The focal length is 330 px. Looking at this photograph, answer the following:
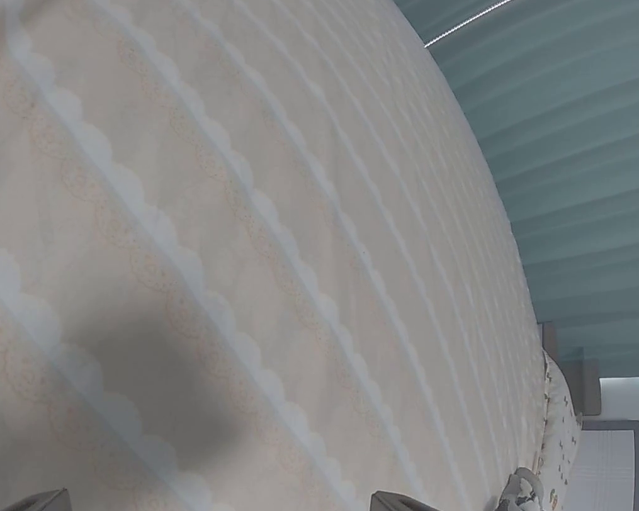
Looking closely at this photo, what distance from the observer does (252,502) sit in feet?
0.500

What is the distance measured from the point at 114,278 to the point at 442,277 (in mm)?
405

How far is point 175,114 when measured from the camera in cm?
19.1

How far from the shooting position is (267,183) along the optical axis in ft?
0.764

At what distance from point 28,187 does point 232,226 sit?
0.116 m

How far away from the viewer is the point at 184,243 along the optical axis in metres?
0.169

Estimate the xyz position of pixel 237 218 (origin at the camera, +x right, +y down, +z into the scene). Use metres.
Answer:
(-0.050, -0.024, 0.203)

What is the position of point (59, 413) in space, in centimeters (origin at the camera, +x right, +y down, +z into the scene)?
(-10.6, 6.2, 9.5)

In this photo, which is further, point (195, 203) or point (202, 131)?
point (202, 131)

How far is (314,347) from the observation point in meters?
0.223

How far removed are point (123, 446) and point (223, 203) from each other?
5.86 inches

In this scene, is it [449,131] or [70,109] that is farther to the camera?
[449,131]

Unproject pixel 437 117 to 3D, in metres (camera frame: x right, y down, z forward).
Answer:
(0.254, -0.292, 0.702)

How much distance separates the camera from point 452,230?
533 mm

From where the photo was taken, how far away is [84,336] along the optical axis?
115 mm

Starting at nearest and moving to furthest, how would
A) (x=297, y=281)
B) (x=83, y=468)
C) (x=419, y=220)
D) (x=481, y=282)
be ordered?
(x=83, y=468)
(x=297, y=281)
(x=419, y=220)
(x=481, y=282)

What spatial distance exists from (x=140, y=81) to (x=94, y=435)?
205 millimetres

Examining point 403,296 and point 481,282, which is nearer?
point 403,296

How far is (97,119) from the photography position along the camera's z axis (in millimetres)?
151

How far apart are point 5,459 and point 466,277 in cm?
58.4

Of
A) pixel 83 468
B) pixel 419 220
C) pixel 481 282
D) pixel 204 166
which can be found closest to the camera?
pixel 83 468

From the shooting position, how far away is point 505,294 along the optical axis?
0.790 m

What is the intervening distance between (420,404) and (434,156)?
40.9cm
